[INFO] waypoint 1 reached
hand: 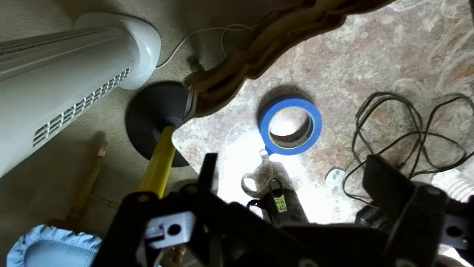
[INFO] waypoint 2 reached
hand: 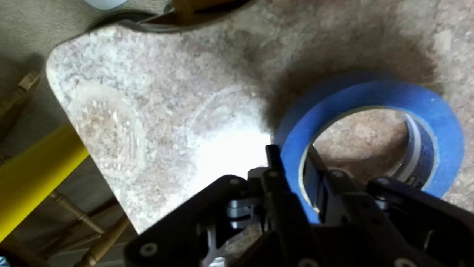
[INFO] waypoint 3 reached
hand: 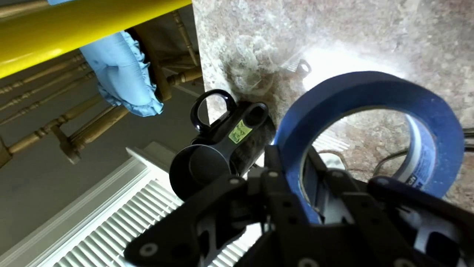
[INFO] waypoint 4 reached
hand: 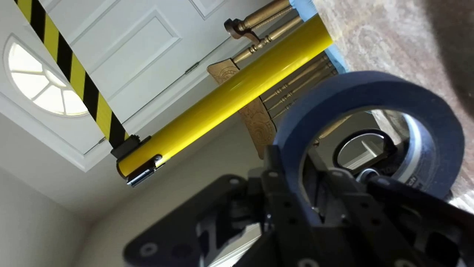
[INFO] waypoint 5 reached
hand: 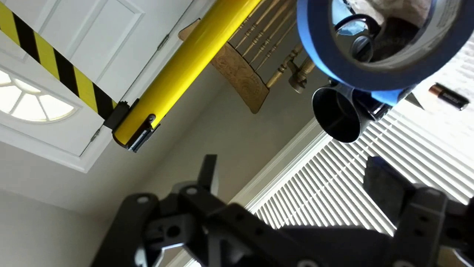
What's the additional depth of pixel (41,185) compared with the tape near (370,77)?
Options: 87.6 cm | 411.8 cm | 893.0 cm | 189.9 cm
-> 189.9 cm
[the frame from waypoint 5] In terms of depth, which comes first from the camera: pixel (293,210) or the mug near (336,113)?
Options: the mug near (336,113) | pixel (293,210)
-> the mug near (336,113)
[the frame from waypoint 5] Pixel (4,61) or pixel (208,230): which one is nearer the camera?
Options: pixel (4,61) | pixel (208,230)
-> pixel (208,230)
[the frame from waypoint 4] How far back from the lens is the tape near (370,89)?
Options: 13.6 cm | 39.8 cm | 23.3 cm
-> 13.6 cm
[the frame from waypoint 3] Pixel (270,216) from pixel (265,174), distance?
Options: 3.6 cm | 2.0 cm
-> 3.6 cm
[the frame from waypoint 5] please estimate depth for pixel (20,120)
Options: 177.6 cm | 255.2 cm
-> 177.6 cm
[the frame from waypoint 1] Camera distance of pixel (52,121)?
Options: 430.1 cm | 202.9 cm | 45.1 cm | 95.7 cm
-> 45.1 cm
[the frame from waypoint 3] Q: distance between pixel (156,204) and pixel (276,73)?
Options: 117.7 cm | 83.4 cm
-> 83.4 cm
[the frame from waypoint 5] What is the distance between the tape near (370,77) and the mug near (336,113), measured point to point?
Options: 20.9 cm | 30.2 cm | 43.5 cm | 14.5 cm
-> 20.9 cm
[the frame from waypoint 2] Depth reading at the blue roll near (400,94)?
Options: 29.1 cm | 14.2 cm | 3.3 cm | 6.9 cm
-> 14.2 cm
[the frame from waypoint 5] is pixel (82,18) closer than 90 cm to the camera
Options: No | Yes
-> No
